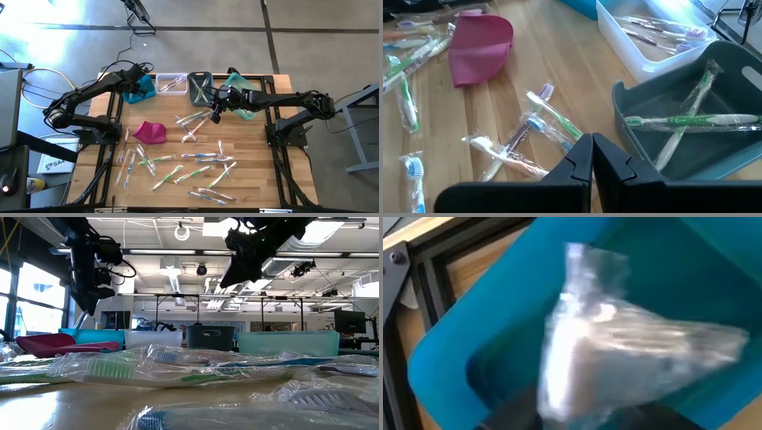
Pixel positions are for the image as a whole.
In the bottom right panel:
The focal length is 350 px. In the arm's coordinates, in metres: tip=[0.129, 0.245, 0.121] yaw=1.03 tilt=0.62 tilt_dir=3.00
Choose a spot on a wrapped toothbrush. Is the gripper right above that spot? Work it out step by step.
Wrapped toothbrush: pixel (618, 352)
Going straight down, the gripper lands at: (578, 404)
Gap right in the picture ≈ 0.015 m
Gap up in the picture ≈ 0.012 m
Picture right, in the arm's axes = (cos(yaw), sin(yaw)) = (cos(1.03), sin(1.03)) = (0.515, 0.857)
Picture up, in the arm's axes = (-sin(yaw), cos(yaw)) = (-0.857, 0.515)
Move = gap right · picture right + gap up · picture up = 0.015 · (0.515, 0.857) + 0.012 · (-0.857, 0.515) = (-0.003, 0.019) m
Goal = tip + move = (0.129, 0.245) + (-0.003, 0.019) = (0.126, 0.264) m
Distance to move = √((-0.003)² + 0.019²) = 0.019 m
Lined up (within 0.02 m)? 0.019 < 0.02, so yes
